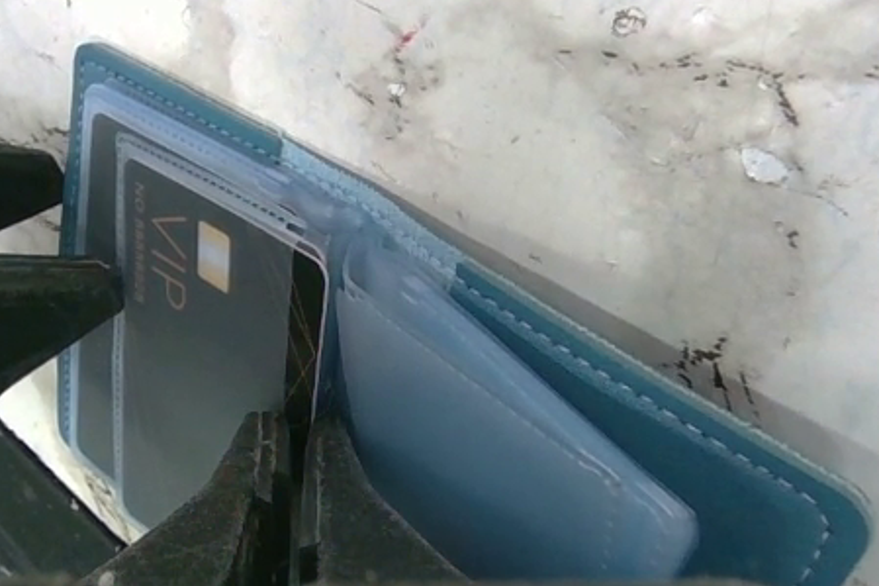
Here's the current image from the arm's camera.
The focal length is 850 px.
How far should the hand move laterally to line up with the dark grey VIP card @ column 222, row 314? 0.6 inches to the left
What forward distance along the tool axis separates the fingertips from the dark grey VIP card @ column 222, row 314? roughly 0.7 inches
